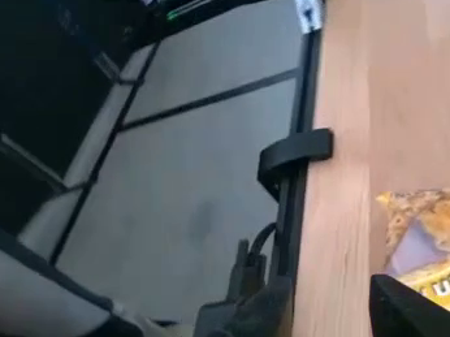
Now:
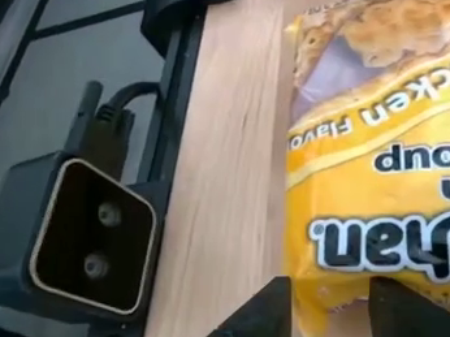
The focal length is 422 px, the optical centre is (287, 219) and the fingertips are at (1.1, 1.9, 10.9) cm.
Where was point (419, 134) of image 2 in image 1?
out of view
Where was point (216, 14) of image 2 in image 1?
[316, 169]
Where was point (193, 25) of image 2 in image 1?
[298, 177]
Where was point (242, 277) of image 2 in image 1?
out of view
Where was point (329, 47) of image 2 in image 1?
[410, 227]
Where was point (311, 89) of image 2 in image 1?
[398, 258]
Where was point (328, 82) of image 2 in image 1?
[410, 256]
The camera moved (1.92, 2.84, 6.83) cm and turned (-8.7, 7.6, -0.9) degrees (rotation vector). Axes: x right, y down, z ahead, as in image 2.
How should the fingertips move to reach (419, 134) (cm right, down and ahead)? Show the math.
Match in image 1: out of view, so can't triangulate
Estimated depth ≈ 10.9 cm
Right of the camera = (x - centre x) × depth / focal length = (419 - 287) × 10.9 / 422 = 3.4 cm
Down from the camera = (y - centre y) × depth / focal length = (134 - 219) × 10.9 / 422 = -2.2 cm
From the fingertips = (right, down, depth) - fingertips = (3.4, -2.2, 10.9) - (1.1, 1.9, 10.9) = (2.3, -4.1, 0.0) cm
Between the fingers? no
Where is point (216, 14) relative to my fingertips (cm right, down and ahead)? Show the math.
Match in image 1: (316, 169)
Lens distortion: small
Corrected for the turn = (316, 169) rotated by (8.7, -7.6, 0.9) degrees = (261, 102)
Parallax in y = 102 - 14 = 88 px
Pixels from centre = 102 - 219 = -117 px
Depth = (focal length × move down - pixels from centre × move ahead) / parallax = (422 × 2.84 - (-117) × 6.83) / 88 = (1198.48 - (-799.11)) / 88 = 1997.59 / 88 = 22.7 cm
Right of the camera = (x - centre x) × depth / focal length = (216 - 287) × 22.7 / 422 = -3.8 cm
Down from the camera = (y - centre y) × depth / focal length = (14 - 219) × 22.7 / 422 = -11.0 cm
From the fingertips = (right, down, depth) - fingertips = (-3.8, -11.0, 22.7) - (1.1, 1.9, 10.9) = (-4.9, -12.9, 11.8) cm
Between the fingers? no
